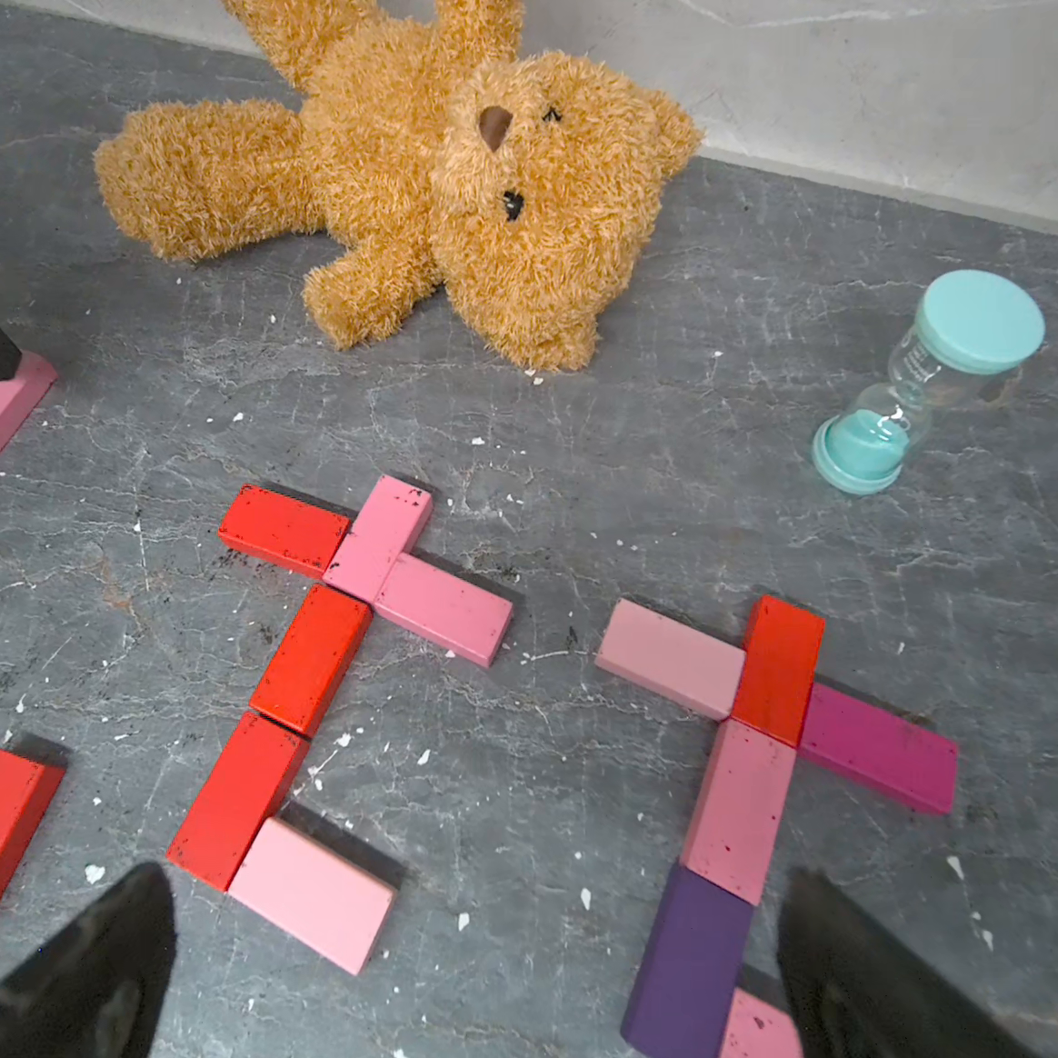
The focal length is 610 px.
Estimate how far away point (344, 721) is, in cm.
27.9
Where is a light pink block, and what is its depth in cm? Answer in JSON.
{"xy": [313, 895], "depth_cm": 23.9}
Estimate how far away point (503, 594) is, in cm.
30.1
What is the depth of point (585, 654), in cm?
28.8
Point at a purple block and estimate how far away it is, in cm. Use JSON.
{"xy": [683, 993], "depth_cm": 22.3}
